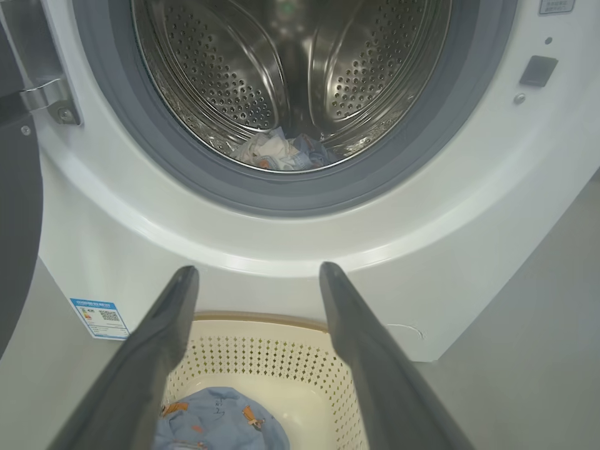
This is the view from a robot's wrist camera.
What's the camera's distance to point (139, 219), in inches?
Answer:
12.2 inches
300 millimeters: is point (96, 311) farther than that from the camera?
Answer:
yes
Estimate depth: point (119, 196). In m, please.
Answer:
0.295 meters
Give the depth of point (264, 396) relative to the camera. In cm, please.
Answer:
44.0 centimeters
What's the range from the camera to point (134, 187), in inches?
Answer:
11.4 inches
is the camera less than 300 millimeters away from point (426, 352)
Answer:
no
